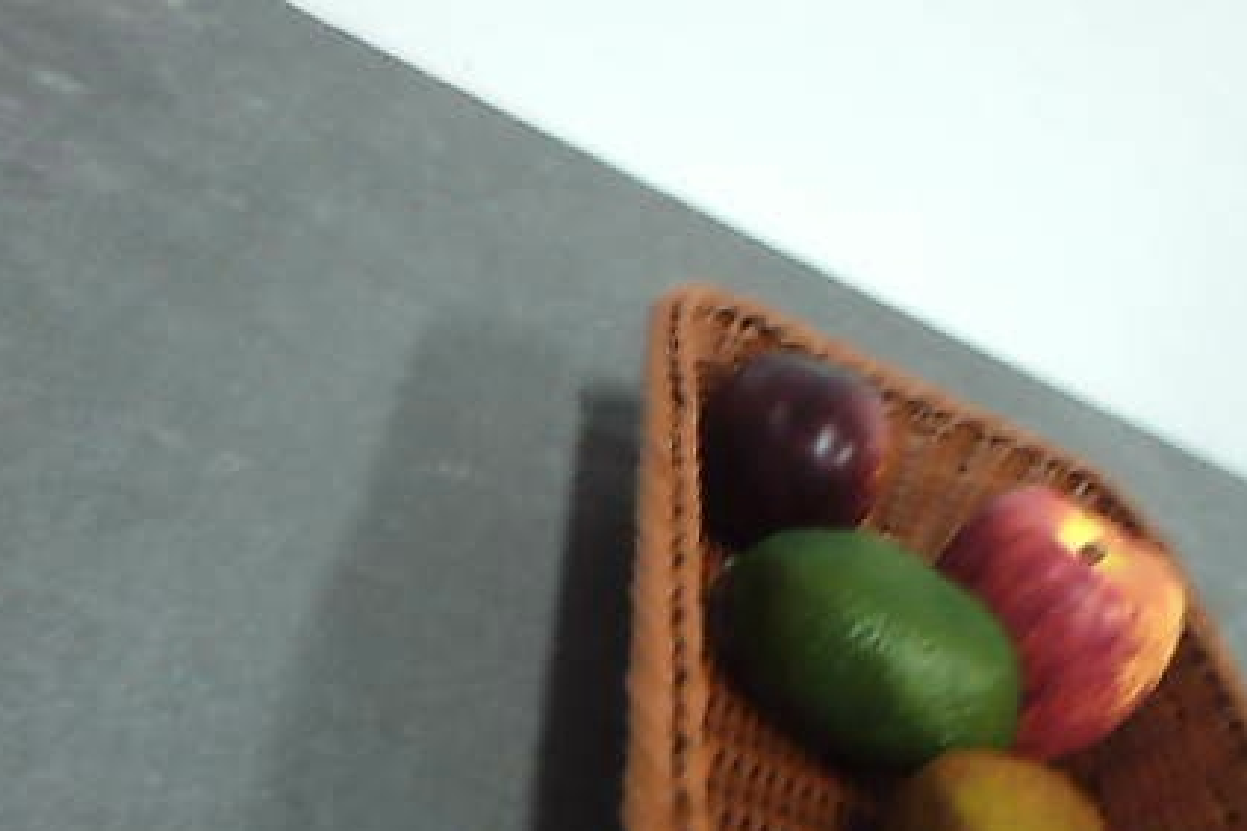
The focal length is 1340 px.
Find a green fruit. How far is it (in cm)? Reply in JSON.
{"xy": [868, 649], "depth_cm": 32.6}
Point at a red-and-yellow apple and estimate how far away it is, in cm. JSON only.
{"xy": [1068, 617], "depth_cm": 35.9}
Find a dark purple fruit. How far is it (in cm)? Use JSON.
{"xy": [794, 446], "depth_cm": 38.8}
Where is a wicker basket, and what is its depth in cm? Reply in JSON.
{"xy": [685, 649], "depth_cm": 27.1}
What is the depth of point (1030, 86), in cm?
66.7
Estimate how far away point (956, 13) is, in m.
0.647
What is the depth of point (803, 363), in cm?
40.9
